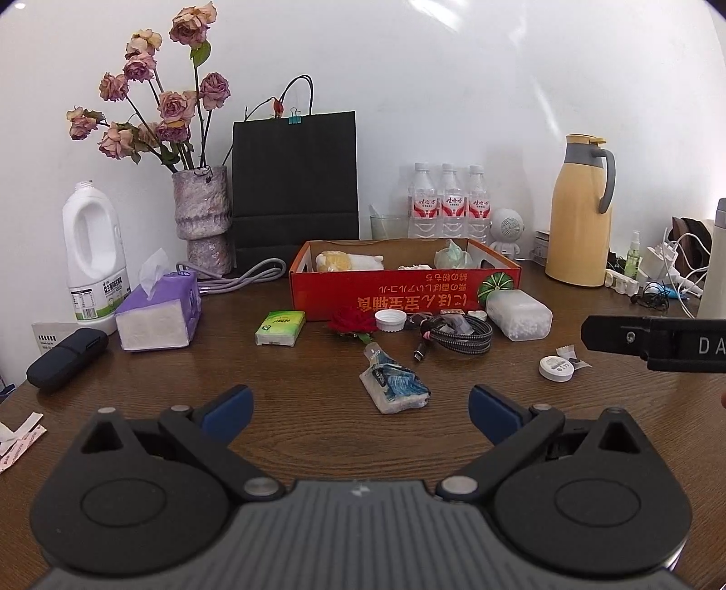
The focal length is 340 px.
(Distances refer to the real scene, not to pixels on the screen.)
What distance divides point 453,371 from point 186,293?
0.34 m

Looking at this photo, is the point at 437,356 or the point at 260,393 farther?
the point at 437,356

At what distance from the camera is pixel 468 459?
8.88 inches

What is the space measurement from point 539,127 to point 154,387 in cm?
91.8

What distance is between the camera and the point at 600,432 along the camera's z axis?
69mm

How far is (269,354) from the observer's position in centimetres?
38.0

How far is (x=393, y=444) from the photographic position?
245 mm

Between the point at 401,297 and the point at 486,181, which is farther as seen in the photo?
the point at 486,181

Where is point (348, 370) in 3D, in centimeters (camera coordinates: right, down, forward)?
(-1.4, 6.8, 34.7)

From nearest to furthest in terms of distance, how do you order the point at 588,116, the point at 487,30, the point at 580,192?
the point at 580,192, the point at 487,30, the point at 588,116

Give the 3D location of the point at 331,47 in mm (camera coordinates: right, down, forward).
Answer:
(-68, -574, 600)

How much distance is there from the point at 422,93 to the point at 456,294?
497 millimetres

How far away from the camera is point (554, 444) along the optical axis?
0.08 metres

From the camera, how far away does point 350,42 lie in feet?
1.96

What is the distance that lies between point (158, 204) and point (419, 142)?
2.106 ft

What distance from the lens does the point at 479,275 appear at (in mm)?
446

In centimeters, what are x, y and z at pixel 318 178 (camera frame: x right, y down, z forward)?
(-8.3, -23.9, 61.1)

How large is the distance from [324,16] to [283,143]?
1.171 feet

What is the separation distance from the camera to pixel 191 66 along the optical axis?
587 mm

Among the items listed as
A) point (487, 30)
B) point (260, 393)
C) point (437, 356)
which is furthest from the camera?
point (487, 30)

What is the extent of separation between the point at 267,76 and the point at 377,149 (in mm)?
310

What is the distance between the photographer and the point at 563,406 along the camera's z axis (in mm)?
267
